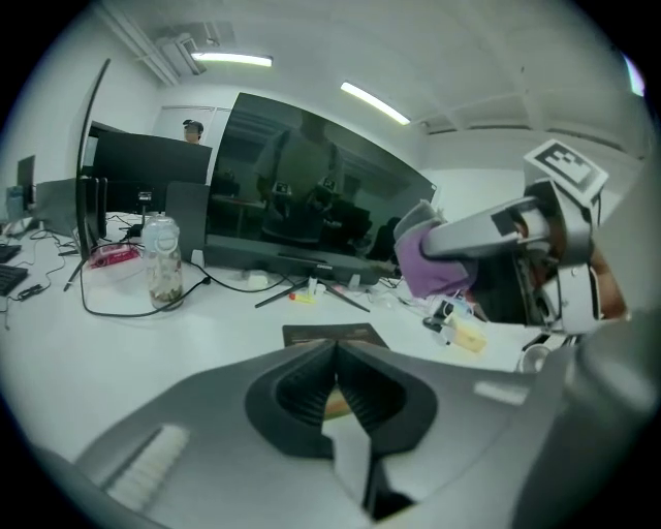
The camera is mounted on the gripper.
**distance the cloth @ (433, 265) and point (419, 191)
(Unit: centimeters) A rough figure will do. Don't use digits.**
Forty-five centimetres

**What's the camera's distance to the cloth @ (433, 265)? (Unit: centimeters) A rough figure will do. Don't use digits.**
Twelve centimetres

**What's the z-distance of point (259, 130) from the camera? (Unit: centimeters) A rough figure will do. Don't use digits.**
Twenty-five centimetres

